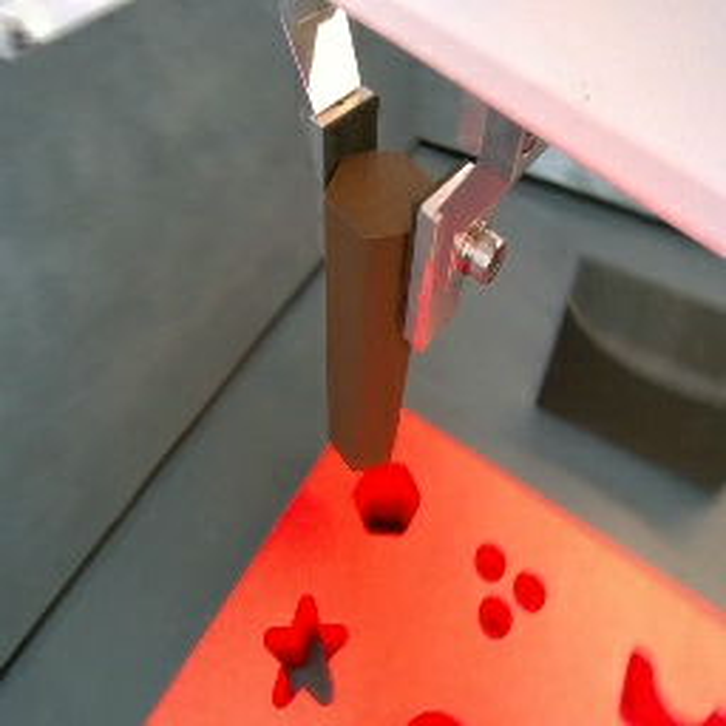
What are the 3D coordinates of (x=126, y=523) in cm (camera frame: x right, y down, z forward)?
(-15.0, 7.7, 29.0)

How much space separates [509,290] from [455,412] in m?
0.120

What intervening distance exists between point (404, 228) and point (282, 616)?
151mm

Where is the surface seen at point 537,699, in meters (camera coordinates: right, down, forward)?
(0.078, 0.106, 0.187)

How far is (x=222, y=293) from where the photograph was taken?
347 mm

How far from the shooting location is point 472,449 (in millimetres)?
311

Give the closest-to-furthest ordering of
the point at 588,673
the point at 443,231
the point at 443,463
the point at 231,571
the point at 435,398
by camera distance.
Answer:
the point at 443,231 < the point at 588,673 < the point at 443,463 < the point at 231,571 < the point at 435,398

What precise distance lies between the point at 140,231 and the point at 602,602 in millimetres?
328

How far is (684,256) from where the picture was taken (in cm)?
41.3

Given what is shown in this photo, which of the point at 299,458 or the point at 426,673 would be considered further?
the point at 299,458

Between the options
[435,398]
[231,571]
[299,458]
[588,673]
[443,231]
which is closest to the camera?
[443,231]

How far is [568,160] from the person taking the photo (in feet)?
1.510

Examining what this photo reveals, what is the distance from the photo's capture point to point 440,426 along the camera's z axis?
0.321 m

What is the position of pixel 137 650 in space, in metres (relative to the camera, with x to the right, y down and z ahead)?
(-0.123, 0.121, 0.249)

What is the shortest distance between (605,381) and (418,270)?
221 millimetres

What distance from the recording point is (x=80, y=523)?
271 millimetres

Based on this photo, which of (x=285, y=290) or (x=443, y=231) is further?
(x=285, y=290)

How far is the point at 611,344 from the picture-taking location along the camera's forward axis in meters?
0.352

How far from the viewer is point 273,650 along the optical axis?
8.36 inches

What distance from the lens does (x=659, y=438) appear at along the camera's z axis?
285 mm

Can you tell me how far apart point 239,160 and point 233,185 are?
0.019 m

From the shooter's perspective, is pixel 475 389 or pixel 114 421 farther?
pixel 475 389

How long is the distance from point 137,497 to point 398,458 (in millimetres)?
178
